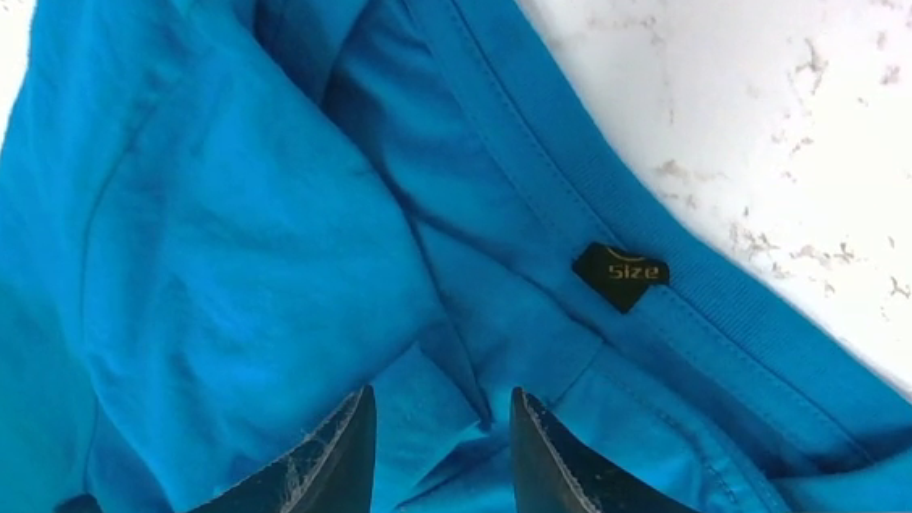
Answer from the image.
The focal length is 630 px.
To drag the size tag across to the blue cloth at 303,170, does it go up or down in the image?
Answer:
Up.
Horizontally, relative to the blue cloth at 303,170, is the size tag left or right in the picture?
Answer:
Right.
